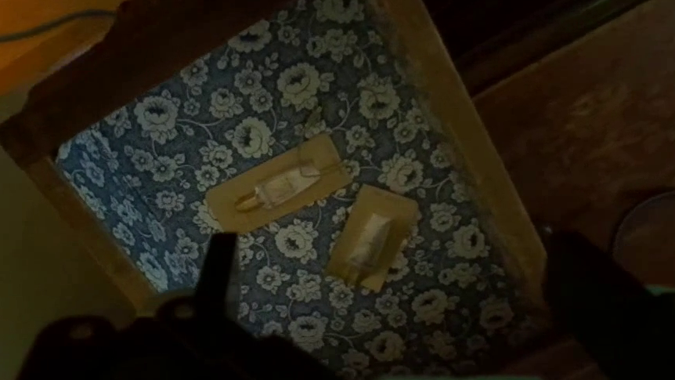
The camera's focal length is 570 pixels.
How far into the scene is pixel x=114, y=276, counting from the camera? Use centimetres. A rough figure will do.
about 25 centimetres
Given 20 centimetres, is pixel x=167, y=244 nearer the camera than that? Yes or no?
no
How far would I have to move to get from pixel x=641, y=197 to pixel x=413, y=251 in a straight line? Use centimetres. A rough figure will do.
about 16 centimetres
